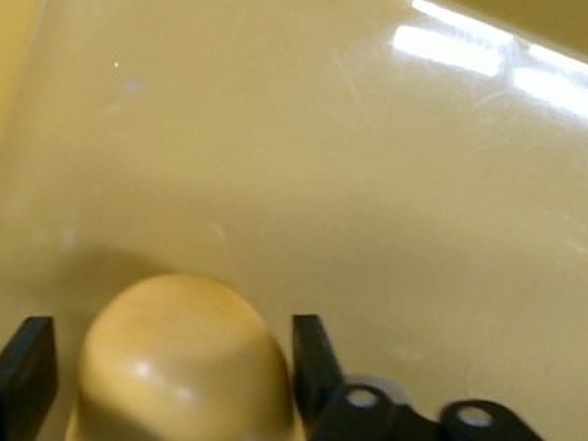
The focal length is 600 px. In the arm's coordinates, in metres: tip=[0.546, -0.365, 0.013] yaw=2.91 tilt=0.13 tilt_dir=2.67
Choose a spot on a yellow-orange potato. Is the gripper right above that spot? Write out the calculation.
Yellow-orange potato: at (181, 375)
Spot straight below the gripper: (174, 368)
Error right in the image ≈ -0.001 m
Error up in the image ≈ 0.015 m
Image right, in the arm's axes = (cos(yaw), sin(yaw)) = (cos(2.91), sin(2.91)) = (-0.973, 0.230)
Image up, in the arm's axes = (-sin(yaw), cos(yaw)) = (-0.230, -0.973)
Move = error right × image right + error up × image up = -0.001 × (-0.973, 0.230) + 0.015 × (-0.230, -0.973) = (-0.002, -0.015) m
Goal = tip + move = (0.546, -0.365) + (-0.002, -0.015) = (0.544, -0.380) m
Length of the move = √((-0.002)² + (-0.015)²) = 0.015 m
Lined up (within 0.02 m)? 0.015 < 0.02, so yes
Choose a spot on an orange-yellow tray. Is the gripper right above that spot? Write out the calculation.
Orange-yellow tray: at (360, 199)
Spot straight below the gripper: (174, 368)
Error right in the image ≈ 0.060 m
Error up in the image ≈ 0.041 m
Image right, in the arm's axes = (cos(yaw), sin(yaw)) = (cos(2.91), sin(2.91)) = (-0.973, 0.230)
Image up, in the arm's axes = (-sin(yaw), cos(yaw)) = (-0.230, -0.973)
Move = error right × image right + error up × image up = 0.060 × (-0.973, 0.230) + 0.041 × (-0.230, -0.973) = (-0.068, -0.026) m
Goal = tip + move = (0.546, -0.365) + (-0.068, -0.026) = (0.478, -0.391) m
Length of the move = √((-0.068)² + (-0.026)²) = 0.073 m
Lined up (within 0.02 m)? 0.073 ≥ 0.02, so no
